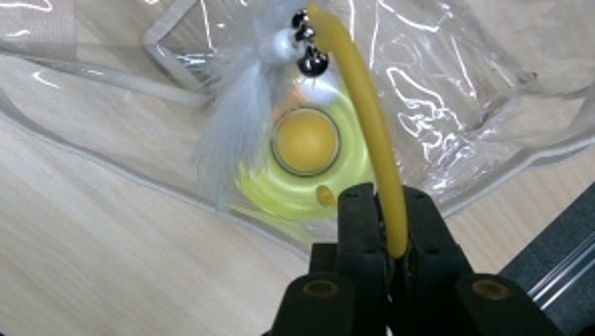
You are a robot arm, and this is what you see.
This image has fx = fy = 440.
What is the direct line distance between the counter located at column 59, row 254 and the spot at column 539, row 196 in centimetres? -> 41.6 centimetres
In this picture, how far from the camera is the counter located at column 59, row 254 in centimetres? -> 35.6 centimetres
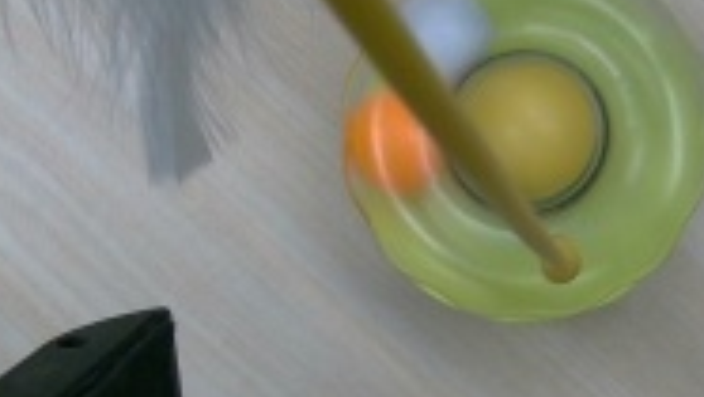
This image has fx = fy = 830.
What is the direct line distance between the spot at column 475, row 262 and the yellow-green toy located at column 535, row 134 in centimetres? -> 3.3 centimetres
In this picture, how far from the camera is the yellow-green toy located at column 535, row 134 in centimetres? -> 17.7 centimetres
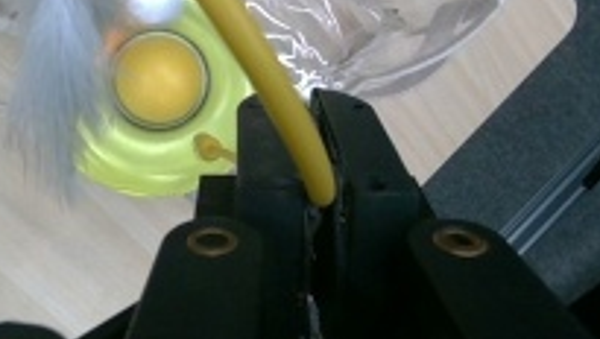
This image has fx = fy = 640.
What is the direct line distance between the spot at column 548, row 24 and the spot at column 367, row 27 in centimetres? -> 17.7 centimetres
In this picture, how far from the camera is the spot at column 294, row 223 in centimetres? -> 8.3 centimetres
